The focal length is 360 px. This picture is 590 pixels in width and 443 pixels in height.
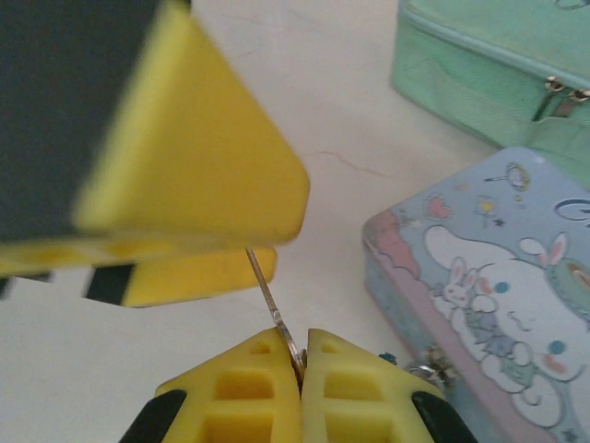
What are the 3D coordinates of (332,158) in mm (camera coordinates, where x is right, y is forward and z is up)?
(38, 352, 61)

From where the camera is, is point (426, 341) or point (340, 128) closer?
point (426, 341)

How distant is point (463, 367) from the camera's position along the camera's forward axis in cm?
17.1

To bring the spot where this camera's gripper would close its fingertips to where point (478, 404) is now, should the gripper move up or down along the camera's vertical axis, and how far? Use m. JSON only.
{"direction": "down", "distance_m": 0.051}

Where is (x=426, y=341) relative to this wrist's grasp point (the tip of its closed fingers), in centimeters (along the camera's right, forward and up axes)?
(7.2, 10.5, -3.3)

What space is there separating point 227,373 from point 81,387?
0.847 ft

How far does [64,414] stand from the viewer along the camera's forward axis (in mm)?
256

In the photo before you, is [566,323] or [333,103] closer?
[566,323]

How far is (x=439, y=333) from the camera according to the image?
7.12 inches

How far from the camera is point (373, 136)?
0.36m

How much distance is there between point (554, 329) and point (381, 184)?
0.595ft

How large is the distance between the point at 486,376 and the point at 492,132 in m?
0.21

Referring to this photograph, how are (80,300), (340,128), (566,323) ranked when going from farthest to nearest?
(340,128) > (80,300) > (566,323)

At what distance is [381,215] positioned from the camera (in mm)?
223

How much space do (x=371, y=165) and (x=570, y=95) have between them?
154mm

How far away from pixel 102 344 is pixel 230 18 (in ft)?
1.54

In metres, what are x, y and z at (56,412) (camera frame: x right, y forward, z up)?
(-0.170, 0.258, -0.137)

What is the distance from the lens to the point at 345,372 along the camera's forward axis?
0.236ft

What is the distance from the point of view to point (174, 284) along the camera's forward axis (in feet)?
0.49

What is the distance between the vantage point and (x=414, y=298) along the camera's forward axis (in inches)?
7.57

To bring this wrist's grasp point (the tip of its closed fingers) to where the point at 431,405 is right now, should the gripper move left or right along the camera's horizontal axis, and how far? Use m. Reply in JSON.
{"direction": "right", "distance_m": 0.022}

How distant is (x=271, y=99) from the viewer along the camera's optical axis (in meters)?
0.41

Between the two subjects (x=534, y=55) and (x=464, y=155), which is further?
(x=464, y=155)

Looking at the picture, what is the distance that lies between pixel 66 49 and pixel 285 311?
248 millimetres

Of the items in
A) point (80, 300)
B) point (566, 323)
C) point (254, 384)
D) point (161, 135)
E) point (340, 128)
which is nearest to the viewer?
point (161, 135)

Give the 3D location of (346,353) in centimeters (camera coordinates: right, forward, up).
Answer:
(1.2, 7.9, -2.9)

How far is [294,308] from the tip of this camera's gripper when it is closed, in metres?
0.18
